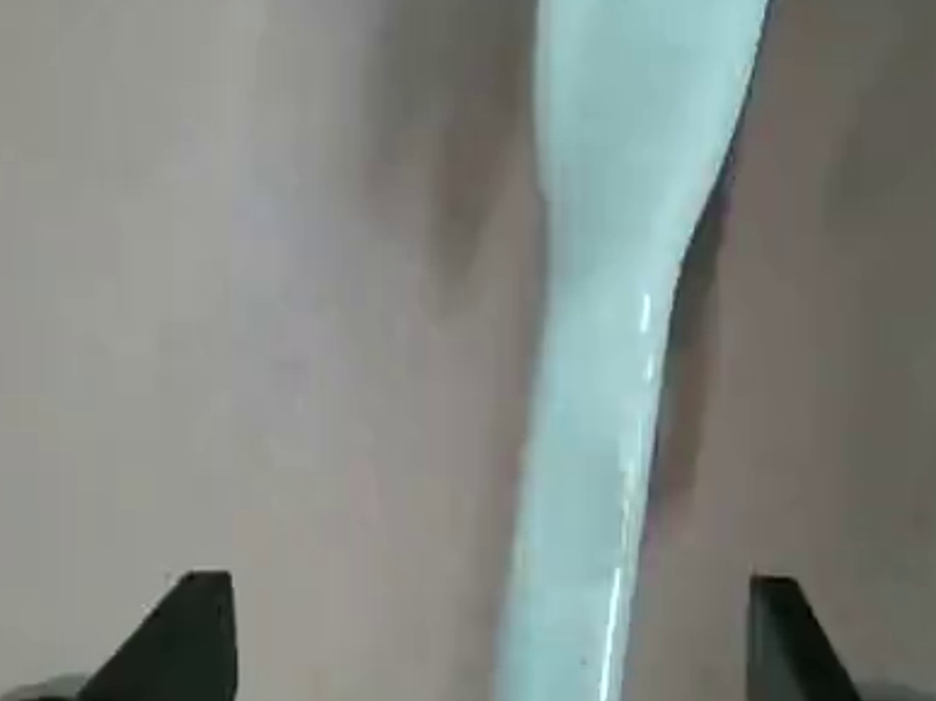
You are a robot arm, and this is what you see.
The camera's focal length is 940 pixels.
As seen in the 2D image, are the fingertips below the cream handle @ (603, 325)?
Yes.
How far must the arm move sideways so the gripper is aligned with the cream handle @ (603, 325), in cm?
1.9 centimetres to the right.
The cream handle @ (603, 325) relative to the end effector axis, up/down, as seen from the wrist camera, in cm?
3.9 centimetres up.
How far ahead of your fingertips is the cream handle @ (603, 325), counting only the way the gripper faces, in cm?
4.2 centimetres.
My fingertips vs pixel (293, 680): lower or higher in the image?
Higher.
